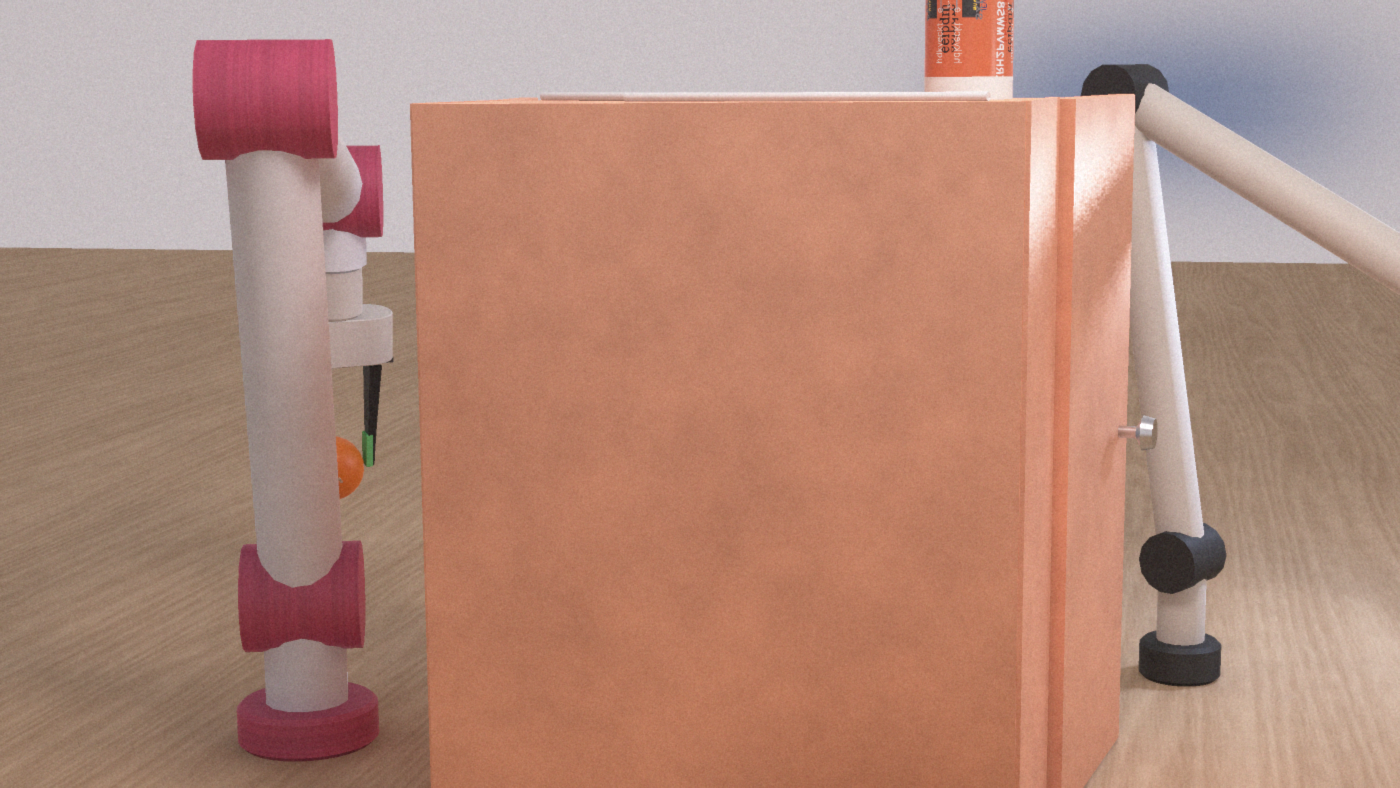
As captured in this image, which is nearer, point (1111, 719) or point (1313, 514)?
point (1111, 719)

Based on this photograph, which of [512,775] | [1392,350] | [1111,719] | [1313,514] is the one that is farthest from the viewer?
[1392,350]

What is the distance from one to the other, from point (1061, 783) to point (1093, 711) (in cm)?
10.6

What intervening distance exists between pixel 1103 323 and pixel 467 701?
550 millimetres

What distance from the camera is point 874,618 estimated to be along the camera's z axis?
1302 millimetres

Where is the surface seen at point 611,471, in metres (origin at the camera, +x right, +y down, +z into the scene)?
(-0.059, 0.052, 1.337)

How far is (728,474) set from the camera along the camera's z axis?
51.75 inches

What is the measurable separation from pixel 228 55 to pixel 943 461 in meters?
0.591

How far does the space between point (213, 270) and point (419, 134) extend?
458.5 cm

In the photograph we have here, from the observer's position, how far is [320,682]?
1.631 m

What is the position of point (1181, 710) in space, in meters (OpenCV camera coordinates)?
(0.416, 0.274, 1.726)

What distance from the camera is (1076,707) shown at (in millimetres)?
1495

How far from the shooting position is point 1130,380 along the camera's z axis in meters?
3.567

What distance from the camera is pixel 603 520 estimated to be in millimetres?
1344

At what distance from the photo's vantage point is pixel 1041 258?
4.299 feet

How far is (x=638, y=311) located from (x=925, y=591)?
0.857 feet

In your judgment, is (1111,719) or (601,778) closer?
(601,778)

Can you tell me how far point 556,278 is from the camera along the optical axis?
132.6 centimetres

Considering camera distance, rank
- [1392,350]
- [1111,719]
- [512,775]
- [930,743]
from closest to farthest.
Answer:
[930,743] < [512,775] < [1111,719] < [1392,350]

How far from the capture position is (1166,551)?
1.783 meters

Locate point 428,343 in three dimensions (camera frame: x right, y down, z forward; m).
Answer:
(-0.185, -0.034, 1.359)

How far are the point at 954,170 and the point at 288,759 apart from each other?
29.63 inches
